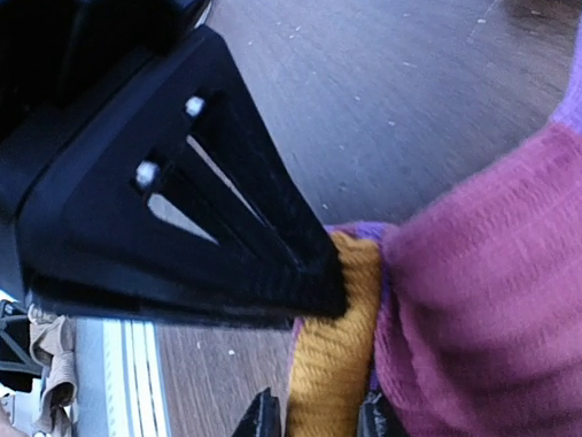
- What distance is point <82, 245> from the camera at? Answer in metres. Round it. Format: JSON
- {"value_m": 0.05}
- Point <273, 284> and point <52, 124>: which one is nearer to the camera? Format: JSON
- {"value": "point <52, 124>"}
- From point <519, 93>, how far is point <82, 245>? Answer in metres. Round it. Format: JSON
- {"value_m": 0.10}
